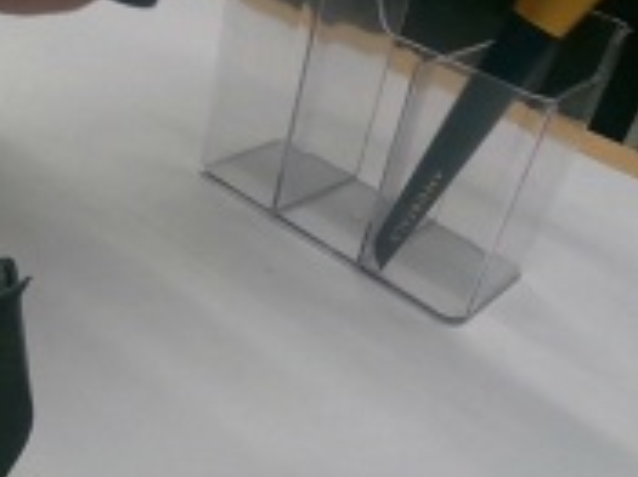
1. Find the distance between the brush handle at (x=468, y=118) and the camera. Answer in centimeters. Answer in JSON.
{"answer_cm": 24.3}
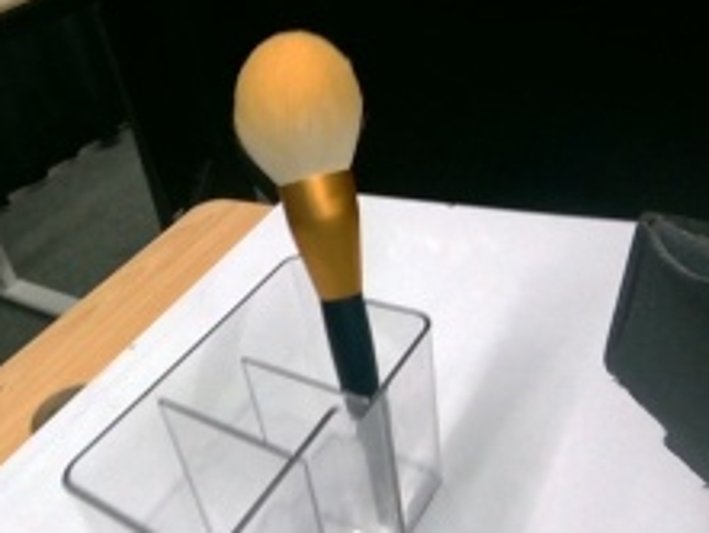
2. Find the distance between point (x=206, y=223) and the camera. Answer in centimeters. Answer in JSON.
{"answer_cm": 56.7}
